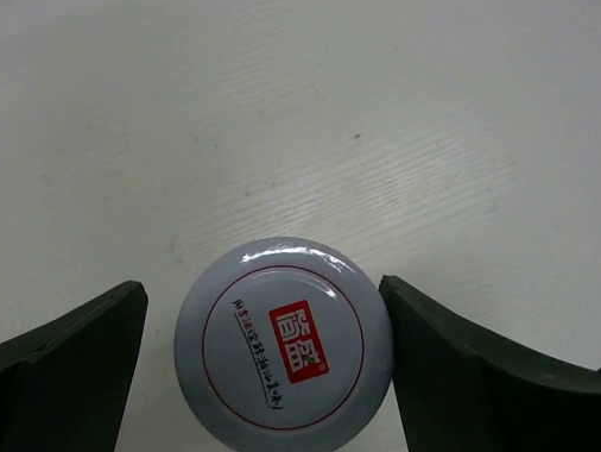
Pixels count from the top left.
### How far does the camera sit from the surface at (374,193), in cm? Answer in JSON.
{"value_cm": 22.9}

### Please determine how far apart the surface at (462,60) and the surface at (441,272) are. In cm, please. Answer in JSON.
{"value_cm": 10.8}

### From the surface at (71,231), how far is the surface at (493,435), in cm? Answer in JSON.
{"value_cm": 20.9}

### For this image, determine the depth of the surface at (304,220). In cm, please. Answer in JSON.
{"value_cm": 22.7}

